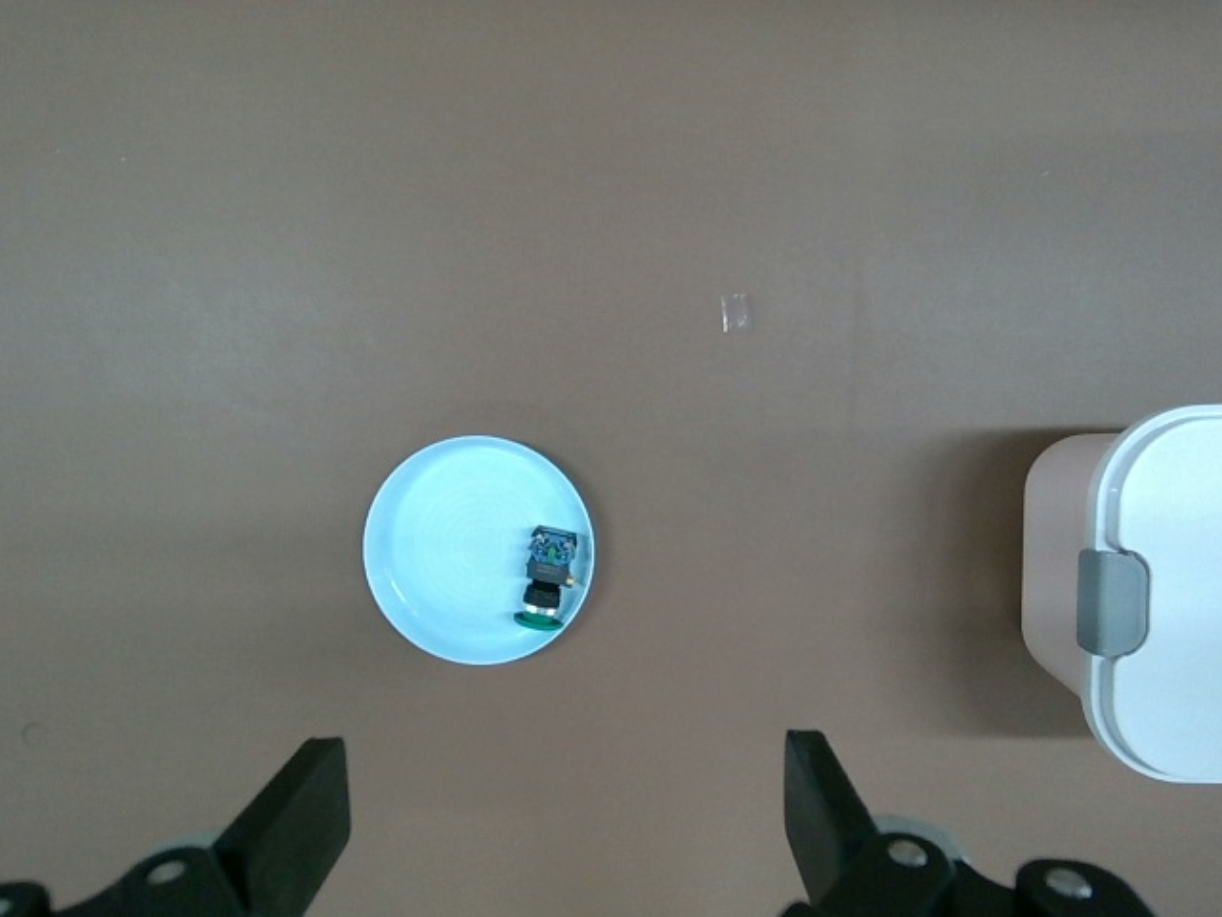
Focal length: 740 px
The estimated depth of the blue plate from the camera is 23.5 inches.
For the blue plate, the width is 7.2 inches.
